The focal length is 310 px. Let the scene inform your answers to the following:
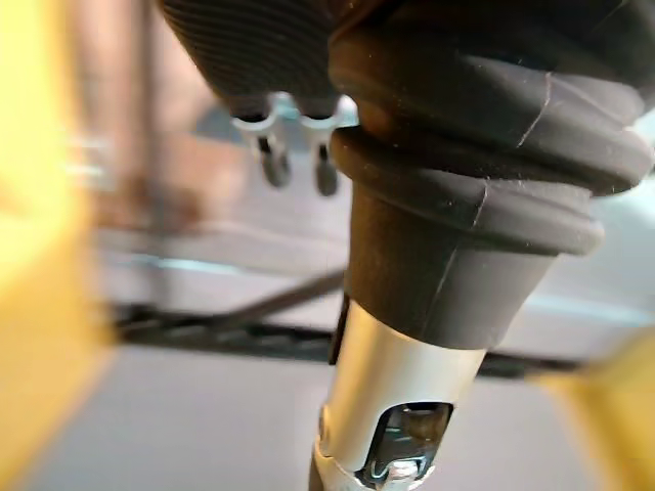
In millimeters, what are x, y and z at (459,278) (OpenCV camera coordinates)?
(26, 5, 65)

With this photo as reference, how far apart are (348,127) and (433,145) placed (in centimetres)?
2.1

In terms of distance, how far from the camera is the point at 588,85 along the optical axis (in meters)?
0.05

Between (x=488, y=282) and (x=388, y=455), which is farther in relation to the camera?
(x=388, y=455)

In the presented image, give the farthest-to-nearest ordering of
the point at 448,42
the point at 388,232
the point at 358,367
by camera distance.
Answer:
1. the point at 358,367
2. the point at 388,232
3. the point at 448,42

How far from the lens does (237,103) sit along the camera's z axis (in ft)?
0.45

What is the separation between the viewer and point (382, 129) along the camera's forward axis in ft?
0.21

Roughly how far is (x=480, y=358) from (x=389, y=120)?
0.207ft

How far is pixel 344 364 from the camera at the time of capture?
0.383 ft

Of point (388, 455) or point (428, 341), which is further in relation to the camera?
point (388, 455)

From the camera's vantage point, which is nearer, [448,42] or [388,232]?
[448,42]

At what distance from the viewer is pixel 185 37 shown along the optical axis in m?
0.09

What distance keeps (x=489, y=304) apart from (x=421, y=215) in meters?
0.02

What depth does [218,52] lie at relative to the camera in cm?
10.2

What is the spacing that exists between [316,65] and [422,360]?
3.75 inches

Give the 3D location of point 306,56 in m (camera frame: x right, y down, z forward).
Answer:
(-0.009, -0.058, 0.090)

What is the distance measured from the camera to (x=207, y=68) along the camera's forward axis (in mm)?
112

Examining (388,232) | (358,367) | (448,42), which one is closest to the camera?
(448,42)

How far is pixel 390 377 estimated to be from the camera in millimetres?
97

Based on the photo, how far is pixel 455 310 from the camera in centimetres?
7.0

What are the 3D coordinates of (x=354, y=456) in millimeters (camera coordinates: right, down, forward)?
(8, 90, 137)

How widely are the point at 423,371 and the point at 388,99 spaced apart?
7.0cm

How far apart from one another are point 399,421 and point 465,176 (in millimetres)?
101
